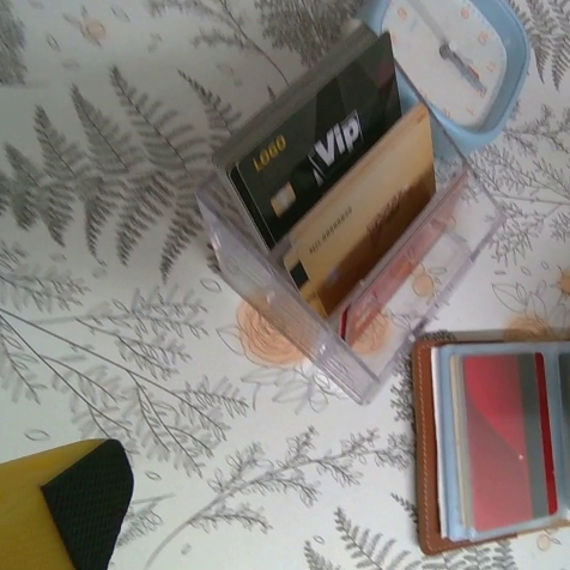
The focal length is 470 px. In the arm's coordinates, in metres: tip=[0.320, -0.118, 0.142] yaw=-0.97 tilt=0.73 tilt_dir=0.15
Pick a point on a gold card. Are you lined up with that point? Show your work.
Gold card: at (353, 226)
Where the gripper would land, going straight down: (250, 416)
Gap right in the image ≈ 0.031 m
Gap up in the image ≈ 0.076 m
Image right, in the arm's axes = (cos(yaw), sin(yaw)) = (cos(-0.97), sin(-0.97)) = (0.565, -0.825)
Image up, in the arm's axes = (-sin(yaw), cos(yaw)) = (0.825, 0.565)
Move = gap right × image right + gap up × image up = 0.031 × (0.565, -0.825) + 0.076 × (0.825, 0.565) = (0.080, 0.017) m
Target = tip + move = (0.320, -0.118) + (0.080, 0.017) = (0.400, -0.101) m
Distance to move = √(0.080² + 0.017²) = 0.082 m
Lined up (within 0.02 m)? 0.082 ≥ 0.02, so no
